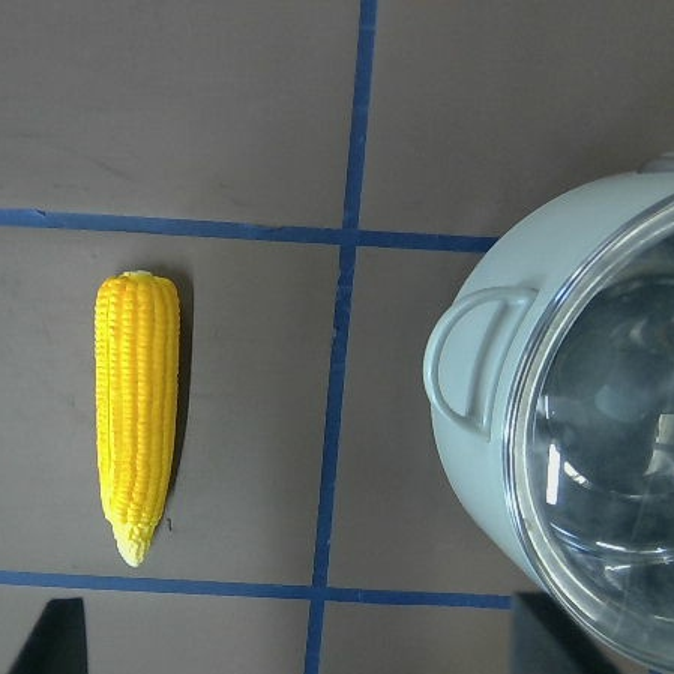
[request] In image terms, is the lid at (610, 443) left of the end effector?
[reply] No
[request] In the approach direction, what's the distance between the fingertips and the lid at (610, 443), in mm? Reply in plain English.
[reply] The approach-axis offset between the TCP and the lid at (610, 443) is 227 mm.
